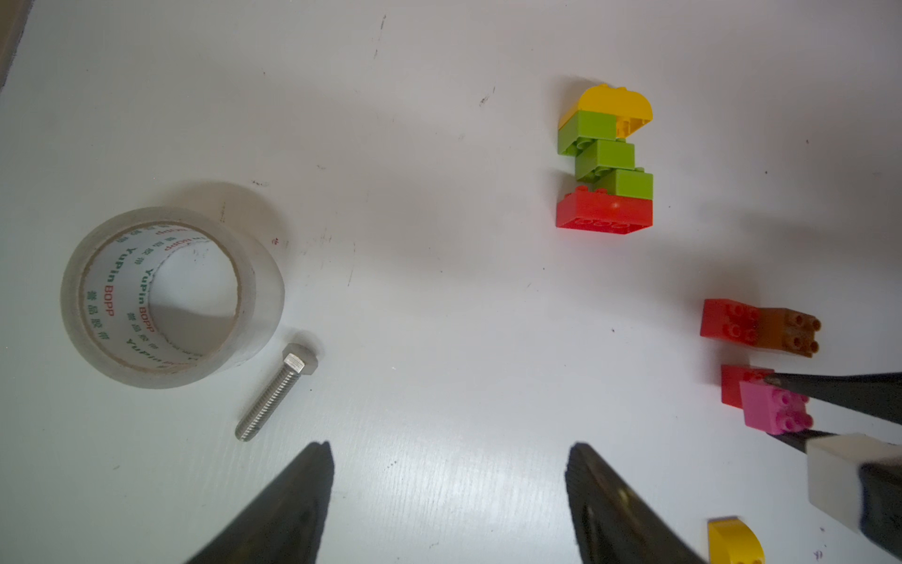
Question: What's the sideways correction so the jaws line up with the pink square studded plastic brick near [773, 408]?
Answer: Right by 23.7cm.

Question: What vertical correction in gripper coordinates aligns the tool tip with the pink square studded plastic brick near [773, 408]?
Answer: Down by 9.3cm.

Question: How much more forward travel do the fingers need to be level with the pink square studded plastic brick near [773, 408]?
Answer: 10.3cm.

